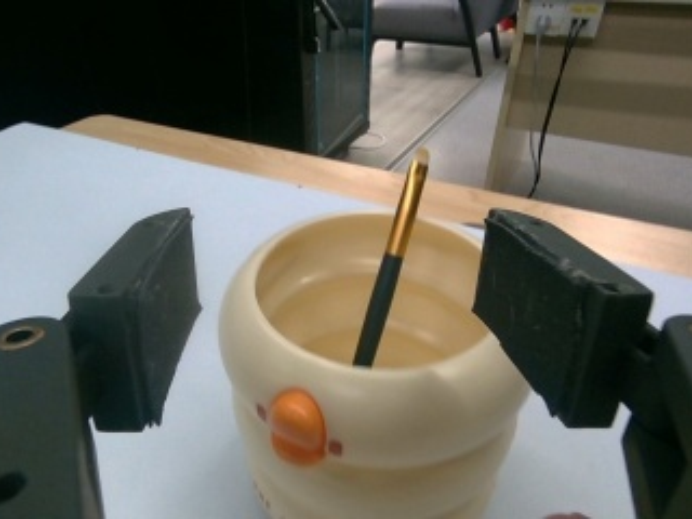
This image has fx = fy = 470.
[request] Depth of pixel (502,100) from the viewer?
[reply] 142.5 cm
[request] Depth of pixel (256,120) from the viewer?
[reply] 149.2 cm
[request] Depth of pixel (593,299) from the viewer?
[reply] 7.7 cm
[request] Depth of pixel (554,394) from the viewer?
[reply] 8.5 cm
[request] Depth of pixel (139,132) from the viewer?
[reply] 57.2 cm
[request] Depth of pixel (109,329) from the viewer?
[reply] 7.0 cm
